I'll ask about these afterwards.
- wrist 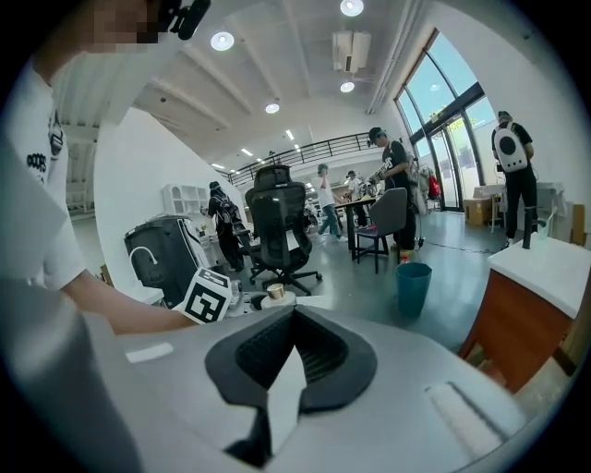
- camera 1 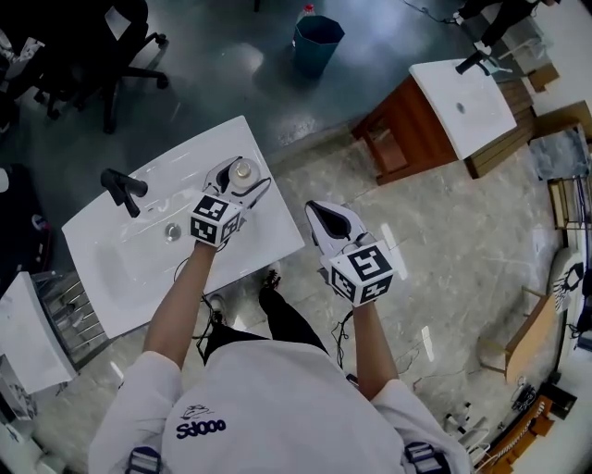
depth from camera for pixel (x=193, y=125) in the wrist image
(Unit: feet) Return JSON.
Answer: {"answer_ft": 14.1}
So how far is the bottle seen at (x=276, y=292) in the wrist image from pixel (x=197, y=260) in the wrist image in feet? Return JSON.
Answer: {"answer_ft": 4.8}
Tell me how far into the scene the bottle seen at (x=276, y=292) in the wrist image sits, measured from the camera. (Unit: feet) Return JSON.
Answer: {"answer_ft": 0.8}
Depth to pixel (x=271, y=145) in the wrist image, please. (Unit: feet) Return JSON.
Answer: {"answer_ft": 19.4}
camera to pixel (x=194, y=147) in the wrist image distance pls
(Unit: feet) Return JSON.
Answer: {"answer_ft": 17.5}
